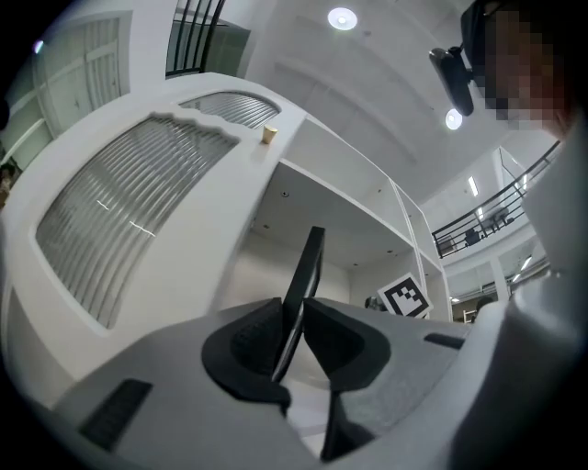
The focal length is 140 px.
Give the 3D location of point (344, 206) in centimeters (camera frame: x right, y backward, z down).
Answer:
(9.7, -24.8, -5.2)

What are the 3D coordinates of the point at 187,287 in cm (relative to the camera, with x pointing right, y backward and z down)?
(-7.2, -7.9, 3.7)

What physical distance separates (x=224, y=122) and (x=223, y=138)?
0.038 meters

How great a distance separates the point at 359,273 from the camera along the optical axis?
447mm

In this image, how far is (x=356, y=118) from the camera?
61.61 inches

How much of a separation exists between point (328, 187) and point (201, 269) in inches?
8.42

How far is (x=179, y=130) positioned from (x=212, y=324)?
0.833ft

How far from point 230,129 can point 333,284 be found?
18.82 inches

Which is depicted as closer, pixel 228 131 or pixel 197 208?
pixel 197 208

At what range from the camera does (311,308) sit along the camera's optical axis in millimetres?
95

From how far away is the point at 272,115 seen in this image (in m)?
0.269

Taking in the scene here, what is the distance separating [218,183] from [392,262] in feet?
1.463

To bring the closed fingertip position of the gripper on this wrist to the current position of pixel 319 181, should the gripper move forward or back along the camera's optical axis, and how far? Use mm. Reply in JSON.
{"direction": "forward", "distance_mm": 112}

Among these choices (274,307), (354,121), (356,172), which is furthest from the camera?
(354,121)

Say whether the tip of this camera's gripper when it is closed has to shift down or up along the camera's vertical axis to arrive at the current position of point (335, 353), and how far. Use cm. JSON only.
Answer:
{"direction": "down", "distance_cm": 2.5}

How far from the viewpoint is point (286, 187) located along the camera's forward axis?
241 millimetres

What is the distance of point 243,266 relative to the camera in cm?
34.7

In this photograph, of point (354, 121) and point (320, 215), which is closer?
point (320, 215)

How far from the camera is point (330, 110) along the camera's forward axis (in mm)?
1557

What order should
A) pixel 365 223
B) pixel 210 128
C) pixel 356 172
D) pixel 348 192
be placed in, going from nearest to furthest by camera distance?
1. pixel 210 128
2. pixel 365 223
3. pixel 356 172
4. pixel 348 192

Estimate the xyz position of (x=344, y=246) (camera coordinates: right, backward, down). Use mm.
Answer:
(141, -363, 35)

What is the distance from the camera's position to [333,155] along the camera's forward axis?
1.505 feet

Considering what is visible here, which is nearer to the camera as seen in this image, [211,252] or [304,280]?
[211,252]

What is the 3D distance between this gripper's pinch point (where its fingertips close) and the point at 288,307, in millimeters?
17

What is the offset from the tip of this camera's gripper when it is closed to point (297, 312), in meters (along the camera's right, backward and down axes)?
(-0.003, -0.001, 0.015)

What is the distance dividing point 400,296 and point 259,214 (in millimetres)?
322

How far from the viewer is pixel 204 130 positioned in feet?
0.517
